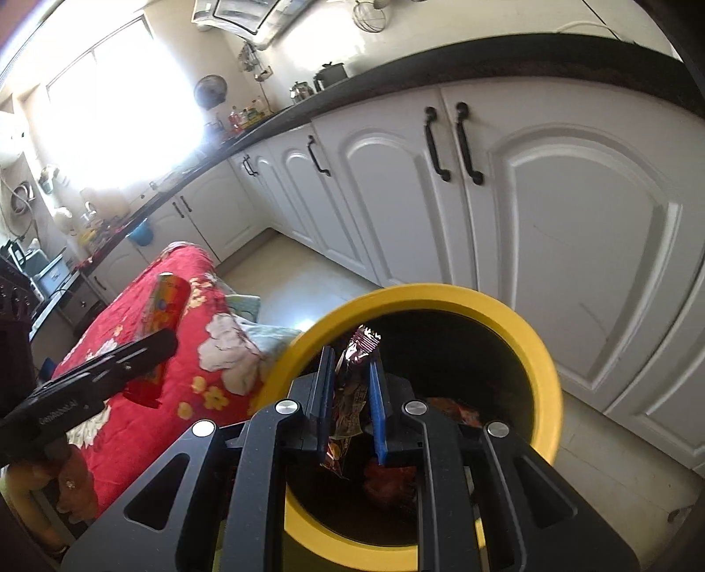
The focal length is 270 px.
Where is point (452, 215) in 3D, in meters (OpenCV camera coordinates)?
(0.185, -0.133, 0.453)

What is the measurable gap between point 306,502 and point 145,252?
1805mm

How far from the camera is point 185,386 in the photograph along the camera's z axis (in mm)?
223

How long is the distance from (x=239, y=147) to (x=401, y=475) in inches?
53.70

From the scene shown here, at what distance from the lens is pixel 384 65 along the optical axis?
0.29m

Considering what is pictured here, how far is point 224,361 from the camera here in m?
0.24

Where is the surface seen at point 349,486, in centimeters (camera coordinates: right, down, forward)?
(-0.1, 24.9, 27.4)

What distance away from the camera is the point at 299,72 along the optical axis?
122.2 centimetres

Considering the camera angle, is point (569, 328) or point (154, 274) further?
point (154, 274)

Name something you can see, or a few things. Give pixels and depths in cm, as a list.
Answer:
- snack wrapper (353,383): 11.4 cm

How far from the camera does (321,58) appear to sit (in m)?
1.03

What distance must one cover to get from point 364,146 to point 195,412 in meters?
0.54

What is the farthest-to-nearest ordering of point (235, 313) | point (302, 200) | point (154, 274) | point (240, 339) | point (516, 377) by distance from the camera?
point (302, 200)
point (154, 274)
point (235, 313)
point (240, 339)
point (516, 377)

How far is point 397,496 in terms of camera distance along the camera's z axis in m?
0.28

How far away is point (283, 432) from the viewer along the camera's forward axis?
71 mm

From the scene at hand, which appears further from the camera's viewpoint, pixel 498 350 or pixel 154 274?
pixel 154 274

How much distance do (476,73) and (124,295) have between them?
97.0 centimetres

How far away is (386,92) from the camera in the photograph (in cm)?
35.6
